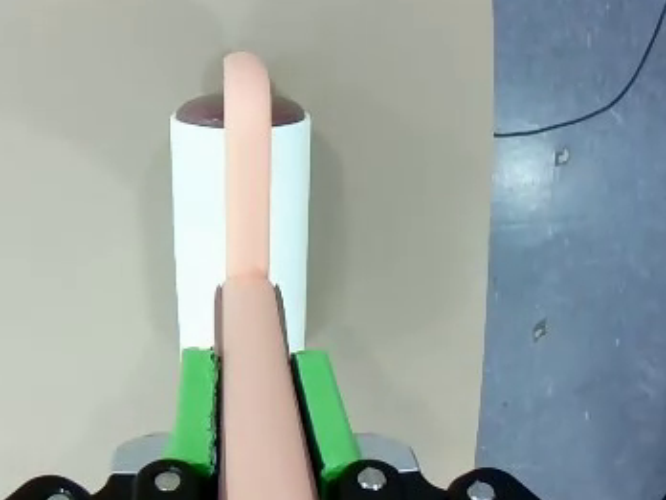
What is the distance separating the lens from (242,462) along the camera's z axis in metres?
0.119

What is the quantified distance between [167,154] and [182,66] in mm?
33

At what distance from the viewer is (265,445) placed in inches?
4.83

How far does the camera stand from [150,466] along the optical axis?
109 mm

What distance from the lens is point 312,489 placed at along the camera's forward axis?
0.117 meters

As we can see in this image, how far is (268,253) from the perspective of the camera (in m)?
0.189

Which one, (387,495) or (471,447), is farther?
(471,447)

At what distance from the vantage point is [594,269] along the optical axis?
1.039 metres

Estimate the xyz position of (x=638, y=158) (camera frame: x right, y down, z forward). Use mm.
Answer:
(466, -134, 981)

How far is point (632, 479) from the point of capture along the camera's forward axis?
1.200 metres

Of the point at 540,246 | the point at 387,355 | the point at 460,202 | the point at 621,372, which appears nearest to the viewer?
the point at 460,202

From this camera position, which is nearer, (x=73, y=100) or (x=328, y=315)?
(x=73, y=100)

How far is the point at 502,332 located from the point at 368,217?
854 mm

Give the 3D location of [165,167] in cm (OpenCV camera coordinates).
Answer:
(-6.2, -3.0, 25.1)

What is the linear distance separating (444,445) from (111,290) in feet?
0.523

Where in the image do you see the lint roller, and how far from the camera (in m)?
(242, 202), 0.183 m

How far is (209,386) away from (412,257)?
0.144 metres

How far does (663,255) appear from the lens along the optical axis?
1.039m
